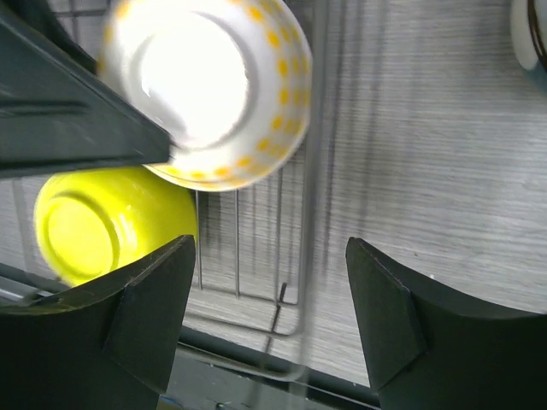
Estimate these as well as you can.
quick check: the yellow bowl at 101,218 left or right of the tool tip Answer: I'd say left.
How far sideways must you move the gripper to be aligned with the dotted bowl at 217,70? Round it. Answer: That's 2 cm to the left.
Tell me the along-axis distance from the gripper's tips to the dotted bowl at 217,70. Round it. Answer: Roughly 5 cm ahead of the tips.
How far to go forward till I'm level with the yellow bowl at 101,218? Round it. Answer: Estimated 4 cm.
